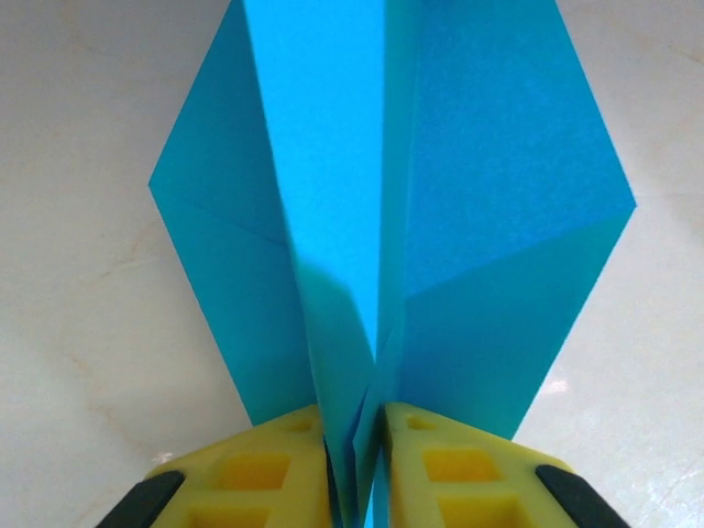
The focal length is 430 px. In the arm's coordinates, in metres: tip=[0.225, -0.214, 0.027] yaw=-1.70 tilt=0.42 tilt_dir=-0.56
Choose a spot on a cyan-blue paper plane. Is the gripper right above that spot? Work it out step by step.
Cyan-blue paper plane: pixel (440, 186)
Spot straight below the gripper: (359, 424)
Error right in the image: about 0.019 m
Error up in the image: about 0.051 m
Image right, in the arm's axes = (cos(yaw), sin(yaw)) = (cos(-1.70), sin(-1.70)) = (-0.129, -0.992)
Image up, in the arm's axes = (-sin(yaw), cos(yaw)) = (0.992, -0.129)
Move = error right * image right + error up * image up = 0.019 * (-0.129, -0.992) + 0.051 * (0.992, -0.129) = (0.048, -0.025) m
Goal = tip + move = (0.225, -0.214) + (0.048, -0.025) = (0.273, -0.239) m
Distance to move = sqrt(0.048^2 + (-0.025)^2) = 0.054 m
Lined up (within 0.02 m)? 0.054 >= 0.02, so no
